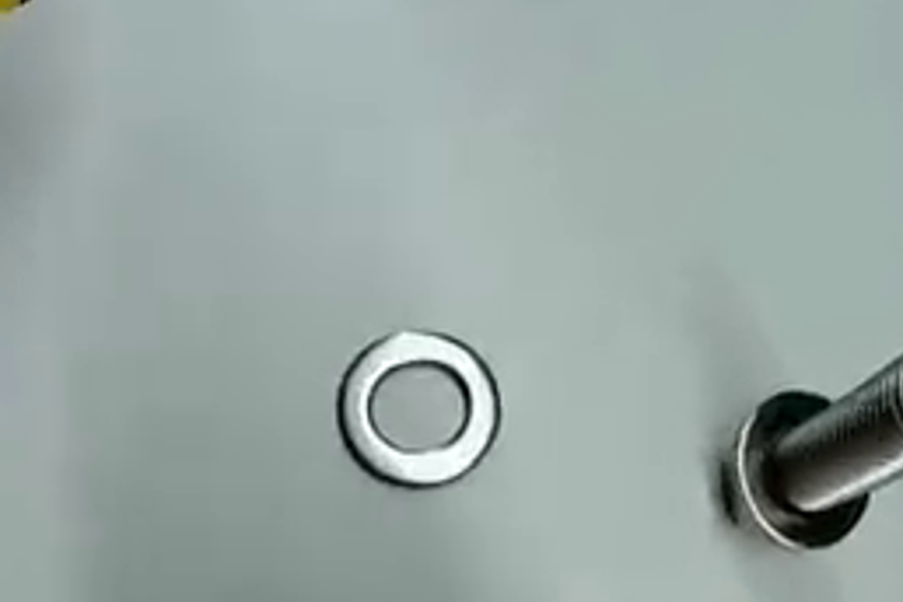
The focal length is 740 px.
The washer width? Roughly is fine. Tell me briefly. Maybe 36 millimetres.
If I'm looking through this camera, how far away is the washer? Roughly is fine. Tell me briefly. It's about 162 millimetres away.
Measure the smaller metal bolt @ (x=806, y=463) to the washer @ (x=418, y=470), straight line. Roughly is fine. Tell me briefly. Looks like 84 millimetres.
